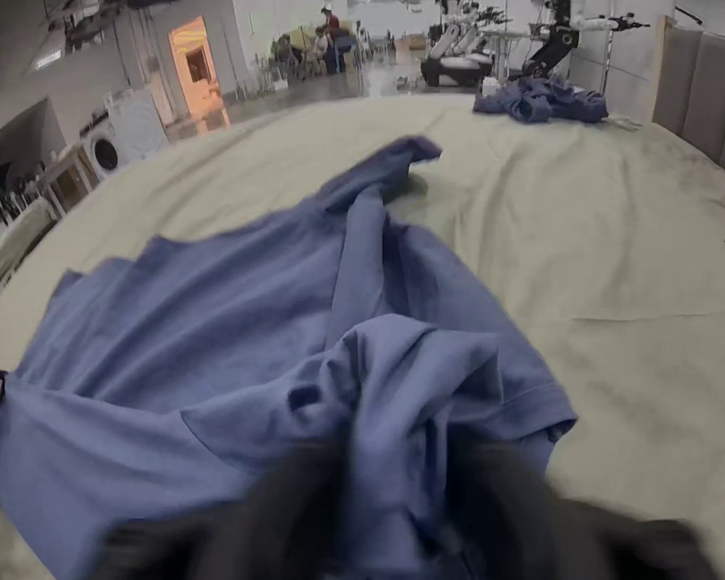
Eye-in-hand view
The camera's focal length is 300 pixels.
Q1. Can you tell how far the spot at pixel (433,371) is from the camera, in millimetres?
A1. The spot at pixel (433,371) sits about 101 mm away.

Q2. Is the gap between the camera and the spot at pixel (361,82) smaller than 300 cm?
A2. No

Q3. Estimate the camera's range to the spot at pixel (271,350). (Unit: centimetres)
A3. Approximately 17.9 cm.

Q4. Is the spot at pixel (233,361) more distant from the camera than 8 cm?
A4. Yes

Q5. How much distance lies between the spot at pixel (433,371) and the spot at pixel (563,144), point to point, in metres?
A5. Just about 0.475 m.

